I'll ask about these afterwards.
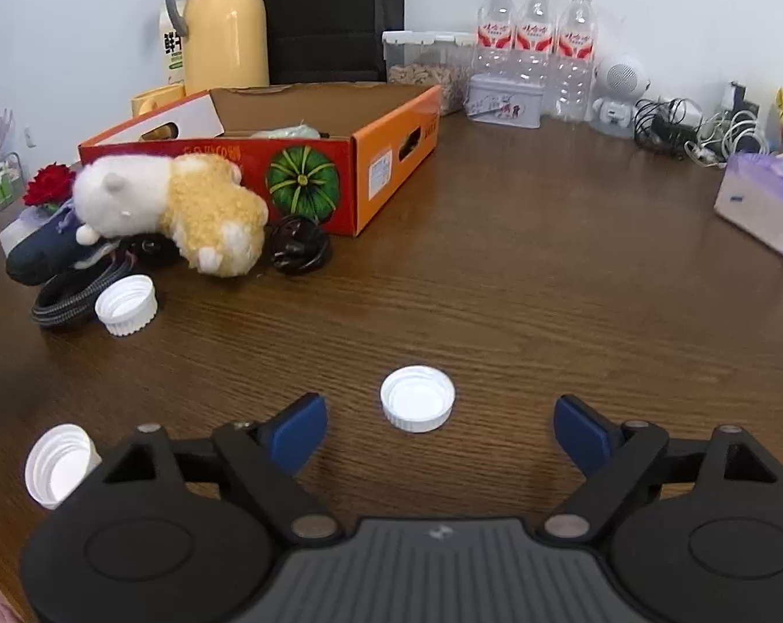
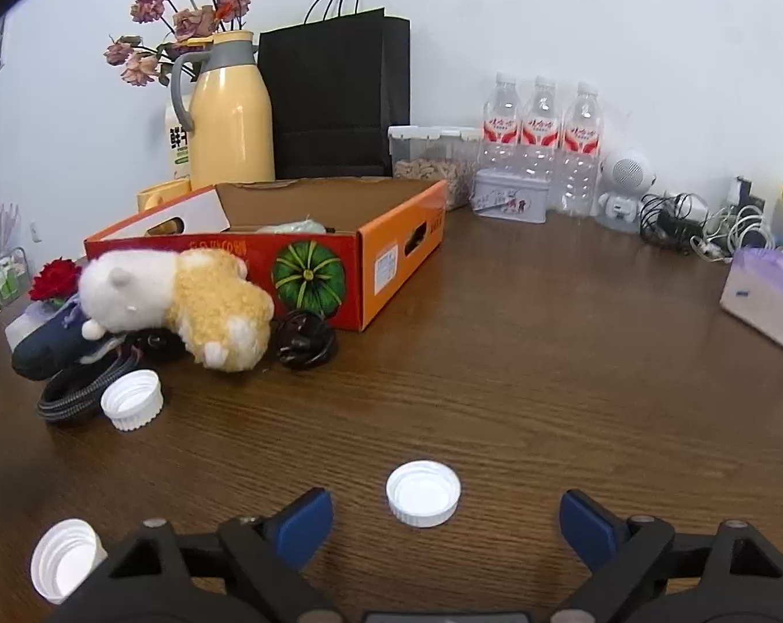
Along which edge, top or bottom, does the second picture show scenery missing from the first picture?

Top.

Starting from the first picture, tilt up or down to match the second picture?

Up.

